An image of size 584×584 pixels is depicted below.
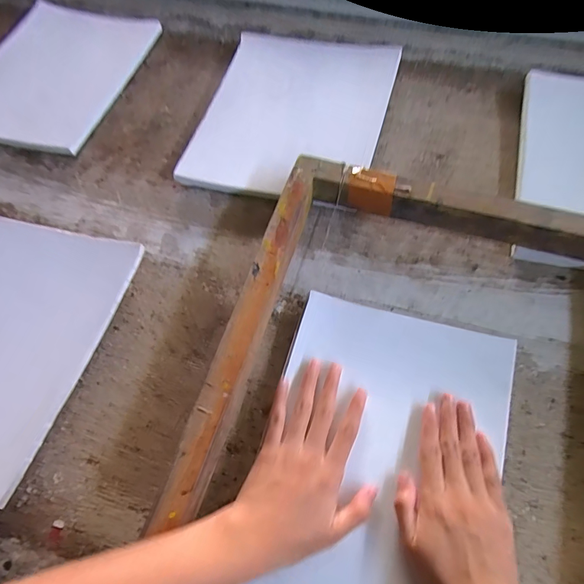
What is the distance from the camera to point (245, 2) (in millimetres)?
675

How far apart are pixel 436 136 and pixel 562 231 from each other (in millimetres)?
208

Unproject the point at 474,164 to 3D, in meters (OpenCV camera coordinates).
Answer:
(0.225, -0.157, 0.511)

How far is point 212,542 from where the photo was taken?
0.284 meters

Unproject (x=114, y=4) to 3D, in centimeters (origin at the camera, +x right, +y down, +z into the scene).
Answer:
(-30.5, -49.6, 71.5)

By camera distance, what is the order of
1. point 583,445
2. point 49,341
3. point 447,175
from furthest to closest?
point 447,175 → point 49,341 → point 583,445

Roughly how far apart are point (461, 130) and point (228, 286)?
36.5 centimetres

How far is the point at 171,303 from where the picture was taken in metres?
0.449

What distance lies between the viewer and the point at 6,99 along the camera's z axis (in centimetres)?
60.1

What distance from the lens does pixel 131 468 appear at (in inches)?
14.82

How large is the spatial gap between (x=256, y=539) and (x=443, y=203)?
34.9cm

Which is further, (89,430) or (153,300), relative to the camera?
(153,300)

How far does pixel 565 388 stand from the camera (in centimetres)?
38.2

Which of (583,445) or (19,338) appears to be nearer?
(583,445)

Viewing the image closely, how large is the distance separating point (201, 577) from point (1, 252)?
40.6 cm

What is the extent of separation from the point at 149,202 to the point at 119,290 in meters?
0.135

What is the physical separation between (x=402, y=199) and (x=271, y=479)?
11.93 inches

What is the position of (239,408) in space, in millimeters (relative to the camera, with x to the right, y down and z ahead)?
(-49, 110, 391)

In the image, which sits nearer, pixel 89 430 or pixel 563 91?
pixel 89 430

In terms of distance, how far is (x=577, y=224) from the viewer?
1.328ft

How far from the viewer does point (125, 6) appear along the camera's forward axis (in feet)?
2.326

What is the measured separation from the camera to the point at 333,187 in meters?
0.464

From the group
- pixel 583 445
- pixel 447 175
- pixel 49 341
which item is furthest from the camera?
pixel 447 175
